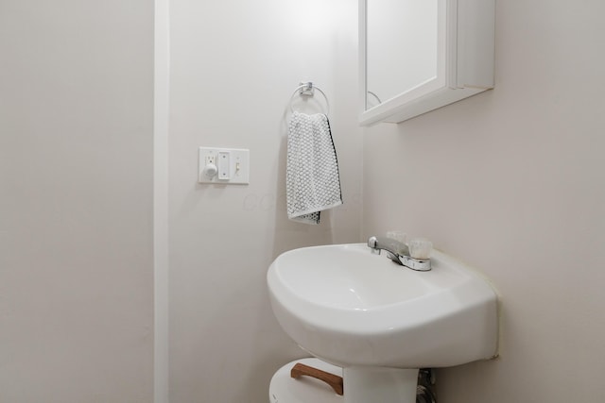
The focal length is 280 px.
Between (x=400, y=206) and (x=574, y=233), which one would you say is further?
(x=400, y=206)

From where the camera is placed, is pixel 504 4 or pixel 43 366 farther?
pixel 43 366

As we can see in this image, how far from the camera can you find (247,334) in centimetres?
112

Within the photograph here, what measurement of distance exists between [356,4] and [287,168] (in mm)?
803

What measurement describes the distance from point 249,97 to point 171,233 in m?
0.60

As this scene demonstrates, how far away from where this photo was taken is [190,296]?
41.4 inches

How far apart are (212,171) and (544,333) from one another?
0.99m

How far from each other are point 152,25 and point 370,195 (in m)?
0.93

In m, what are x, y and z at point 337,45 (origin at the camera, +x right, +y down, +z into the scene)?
(0.15, -0.67, 1.20)

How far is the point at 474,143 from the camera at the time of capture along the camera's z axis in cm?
62

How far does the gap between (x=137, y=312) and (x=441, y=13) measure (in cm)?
108

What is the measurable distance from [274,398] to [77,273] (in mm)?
697

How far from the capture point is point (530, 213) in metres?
0.50

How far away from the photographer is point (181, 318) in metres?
1.04

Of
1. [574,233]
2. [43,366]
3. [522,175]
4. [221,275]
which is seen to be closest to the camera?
[574,233]

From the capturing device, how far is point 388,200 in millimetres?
1012

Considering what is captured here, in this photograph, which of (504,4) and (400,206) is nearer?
(504,4)

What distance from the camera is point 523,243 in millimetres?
512

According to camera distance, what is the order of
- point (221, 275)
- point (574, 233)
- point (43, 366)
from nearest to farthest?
1. point (574, 233)
2. point (43, 366)
3. point (221, 275)

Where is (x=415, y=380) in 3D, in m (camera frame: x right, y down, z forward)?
(0.25, 0.40, 0.63)

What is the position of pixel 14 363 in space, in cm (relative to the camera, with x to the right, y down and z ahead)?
(-77, 43, 75)

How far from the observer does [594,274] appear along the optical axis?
41 cm

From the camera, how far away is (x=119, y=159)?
80cm
